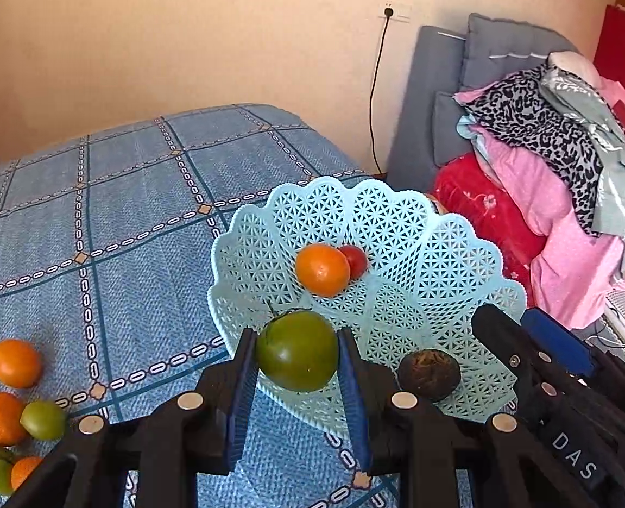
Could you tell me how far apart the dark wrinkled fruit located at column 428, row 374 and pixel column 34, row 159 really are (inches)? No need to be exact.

My estimate is 22 in.

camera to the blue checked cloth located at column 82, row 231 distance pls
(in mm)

The depth is 266 mm.

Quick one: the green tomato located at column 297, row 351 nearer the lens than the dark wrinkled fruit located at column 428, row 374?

yes

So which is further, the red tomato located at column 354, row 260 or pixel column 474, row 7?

The farther one is pixel column 474, row 7.

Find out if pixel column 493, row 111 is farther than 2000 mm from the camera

no

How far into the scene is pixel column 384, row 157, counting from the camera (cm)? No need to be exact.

Depth: 160 cm.

